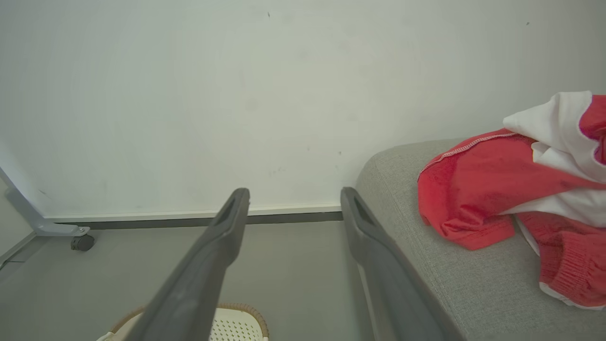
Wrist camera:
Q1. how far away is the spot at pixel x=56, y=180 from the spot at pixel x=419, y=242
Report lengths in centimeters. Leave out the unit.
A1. 109.0

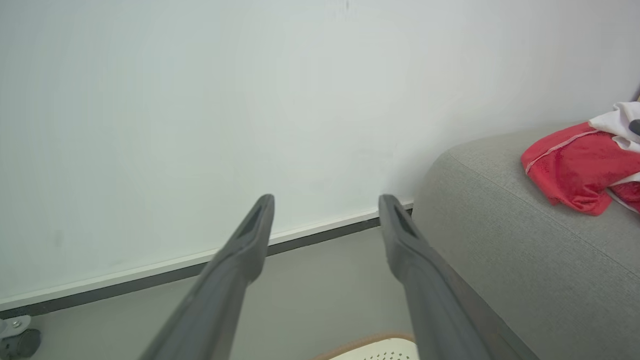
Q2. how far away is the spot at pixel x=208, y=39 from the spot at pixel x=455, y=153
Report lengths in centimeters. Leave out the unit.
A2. 54.4

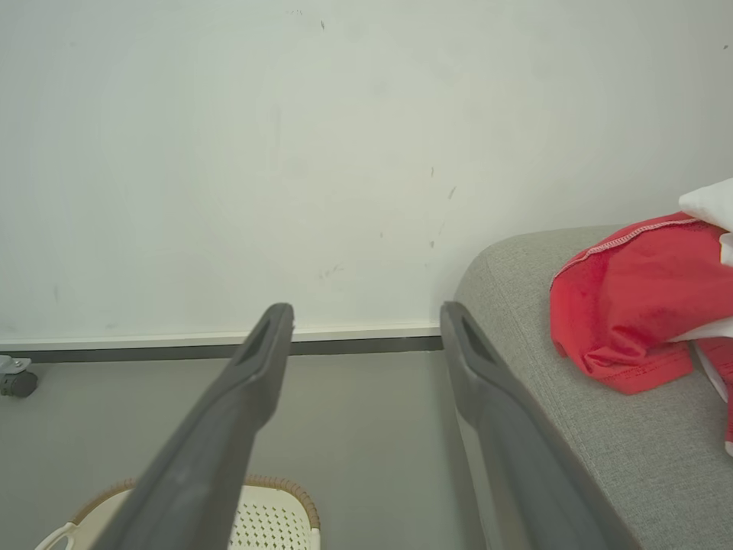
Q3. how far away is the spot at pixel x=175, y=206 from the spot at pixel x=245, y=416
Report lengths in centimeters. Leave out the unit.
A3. 67.4

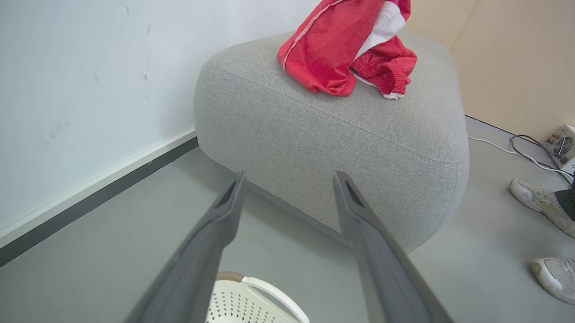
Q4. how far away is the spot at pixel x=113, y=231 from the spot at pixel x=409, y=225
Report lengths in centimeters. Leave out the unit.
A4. 60.7

